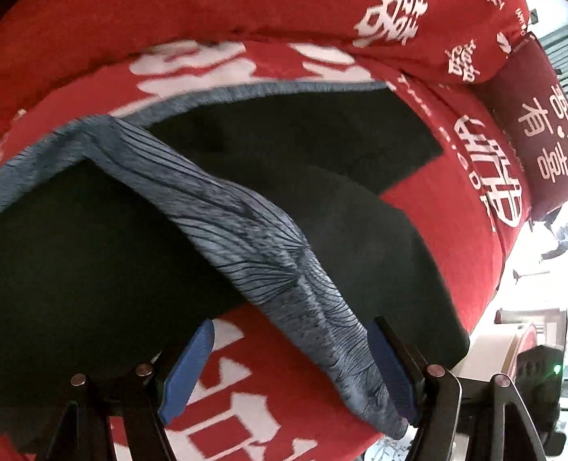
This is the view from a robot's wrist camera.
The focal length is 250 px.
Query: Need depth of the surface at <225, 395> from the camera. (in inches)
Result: 4.2
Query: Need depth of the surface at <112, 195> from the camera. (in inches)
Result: 4.6
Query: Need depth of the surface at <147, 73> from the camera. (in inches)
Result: 6.2
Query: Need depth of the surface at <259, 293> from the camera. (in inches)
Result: 4.7
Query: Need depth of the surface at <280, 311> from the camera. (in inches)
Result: 4.7
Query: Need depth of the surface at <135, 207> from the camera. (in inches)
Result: 4.8
